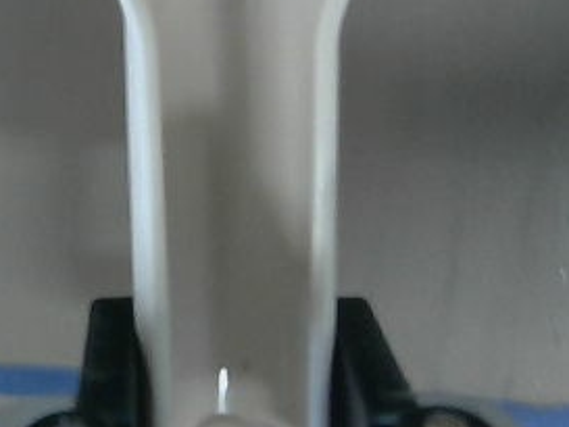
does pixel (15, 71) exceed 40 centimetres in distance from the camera no
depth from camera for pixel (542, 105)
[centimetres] Approximately 25.9 centimetres.
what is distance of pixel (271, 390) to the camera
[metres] The camera is 0.156 metres from pixel (271, 390).
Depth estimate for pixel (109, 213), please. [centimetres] Somewhere near 25.2 centimetres.
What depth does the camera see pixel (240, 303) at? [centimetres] Its depth is about 15.7 centimetres.
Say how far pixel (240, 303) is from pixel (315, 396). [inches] Around 0.7 inches, point to point.
